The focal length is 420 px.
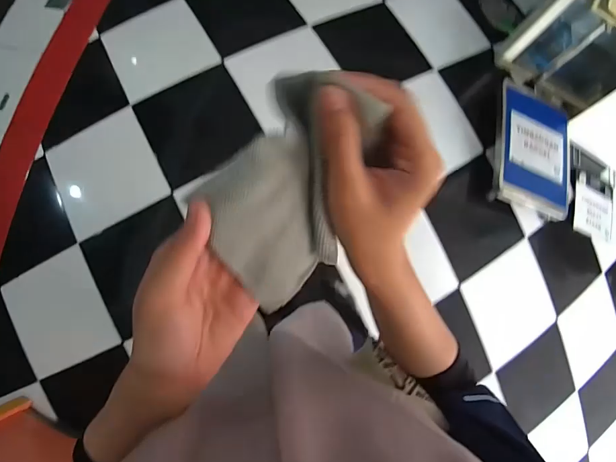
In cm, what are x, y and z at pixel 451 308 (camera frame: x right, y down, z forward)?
(50.5, 26.2, 136.2)

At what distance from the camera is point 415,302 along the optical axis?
11.59 inches

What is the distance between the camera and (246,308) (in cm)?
24.3

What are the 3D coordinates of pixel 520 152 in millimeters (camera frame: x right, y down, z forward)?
(866, -307, 1490)

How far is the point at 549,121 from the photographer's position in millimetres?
1572

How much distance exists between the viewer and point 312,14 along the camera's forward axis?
5.137 feet

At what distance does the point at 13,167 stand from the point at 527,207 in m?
2.062

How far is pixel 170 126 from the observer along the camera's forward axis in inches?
56.83

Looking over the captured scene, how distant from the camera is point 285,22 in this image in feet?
4.977

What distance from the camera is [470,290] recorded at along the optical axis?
151.6 centimetres

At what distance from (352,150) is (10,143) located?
164.4cm

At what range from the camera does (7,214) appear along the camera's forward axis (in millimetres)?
1279

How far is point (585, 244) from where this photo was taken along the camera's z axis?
1.599 m

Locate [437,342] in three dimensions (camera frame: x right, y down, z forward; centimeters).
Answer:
(10.9, 9.1, 32.3)
